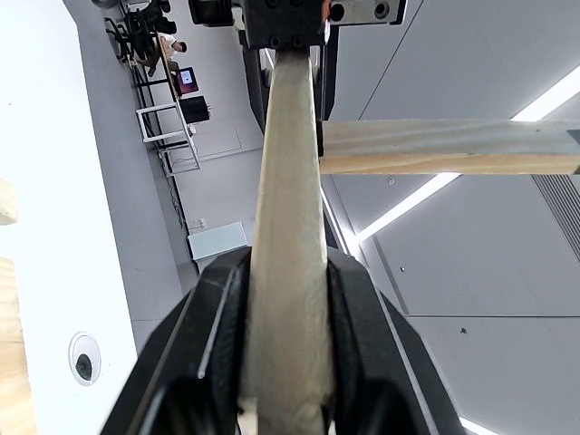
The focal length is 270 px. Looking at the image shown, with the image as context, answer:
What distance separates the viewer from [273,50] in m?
0.14

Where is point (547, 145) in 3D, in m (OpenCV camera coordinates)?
(0.130, -0.045, 0.137)

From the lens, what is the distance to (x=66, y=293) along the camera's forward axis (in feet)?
1.00

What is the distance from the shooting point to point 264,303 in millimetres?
70

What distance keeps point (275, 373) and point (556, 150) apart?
0.17m

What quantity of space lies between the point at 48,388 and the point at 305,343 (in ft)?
0.97

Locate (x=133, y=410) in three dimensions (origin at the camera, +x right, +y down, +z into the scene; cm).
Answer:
(-2.6, 3.0, 4.7)

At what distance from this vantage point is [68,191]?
369 mm

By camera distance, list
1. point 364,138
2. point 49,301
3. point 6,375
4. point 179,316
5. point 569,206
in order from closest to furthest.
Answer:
point 179,316, point 364,138, point 6,375, point 49,301, point 569,206

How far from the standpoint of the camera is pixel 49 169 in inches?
13.31

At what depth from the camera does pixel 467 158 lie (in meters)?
0.13

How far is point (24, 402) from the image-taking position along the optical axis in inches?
7.19

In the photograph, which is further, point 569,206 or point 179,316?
point 569,206

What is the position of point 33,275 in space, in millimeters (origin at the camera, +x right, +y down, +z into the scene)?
(-243, 39, 260)

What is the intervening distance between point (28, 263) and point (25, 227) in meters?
0.04

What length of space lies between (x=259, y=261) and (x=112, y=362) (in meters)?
0.39

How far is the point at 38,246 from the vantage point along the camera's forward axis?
280 mm

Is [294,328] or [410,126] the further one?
[410,126]

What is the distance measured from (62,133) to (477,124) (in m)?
0.50

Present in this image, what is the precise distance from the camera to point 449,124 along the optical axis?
13.9 centimetres

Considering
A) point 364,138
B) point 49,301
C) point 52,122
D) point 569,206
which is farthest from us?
point 569,206

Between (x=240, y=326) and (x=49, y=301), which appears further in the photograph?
(x=49, y=301)

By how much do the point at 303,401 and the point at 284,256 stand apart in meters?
0.03
